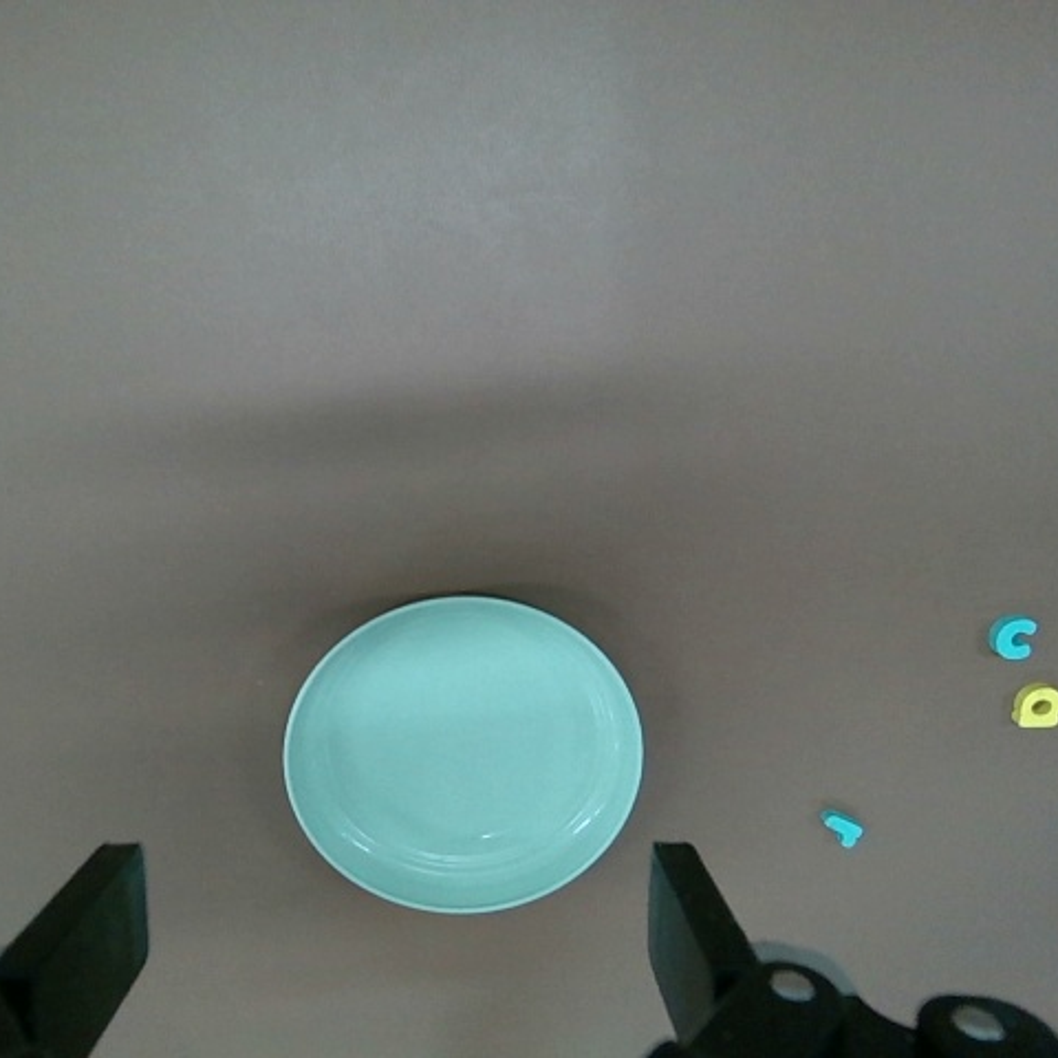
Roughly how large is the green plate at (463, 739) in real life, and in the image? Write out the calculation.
True size ≈ 19.6 cm
Opposite edges: (285, 753), (640, 753)
Apparent size = 640 − 285 = 355 px
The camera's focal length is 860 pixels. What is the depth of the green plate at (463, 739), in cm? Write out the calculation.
Depth = focal length × true size ÷ apparent size = 860 × 19.6 ÷ 355 = 47.5 cm
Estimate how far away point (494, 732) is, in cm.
48.7
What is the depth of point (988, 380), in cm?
44.0
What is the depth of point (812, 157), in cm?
40.7
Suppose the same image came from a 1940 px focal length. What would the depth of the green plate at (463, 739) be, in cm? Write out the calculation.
Depth = focal length × true size ÷ apparent size = 1940 × 19.6 ÷ 355 = 107.1 cm
